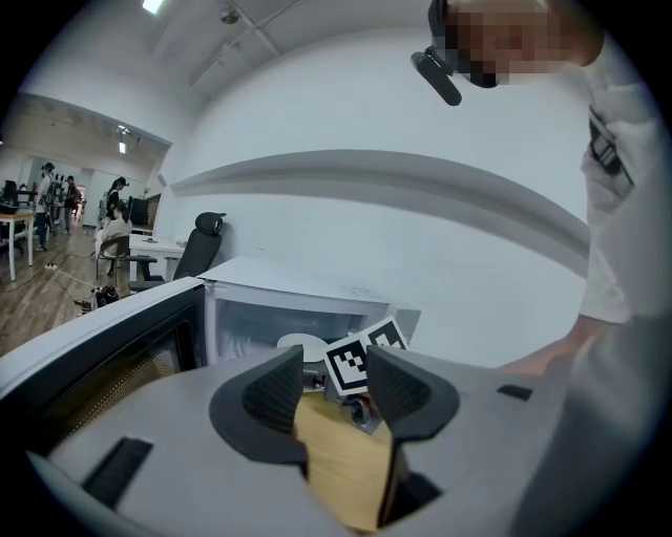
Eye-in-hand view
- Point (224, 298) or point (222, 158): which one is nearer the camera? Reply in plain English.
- Between point (224, 298) and point (222, 158), the one that comes first in depth is point (224, 298).
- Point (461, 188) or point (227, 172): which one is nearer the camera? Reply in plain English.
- Between point (461, 188) and point (227, 172), the one that comes first in depth is point (461, 188).
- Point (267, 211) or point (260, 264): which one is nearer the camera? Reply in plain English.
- Between point (267, 211) and point (260, 264), the one that comes first in depth is point (260, 264).
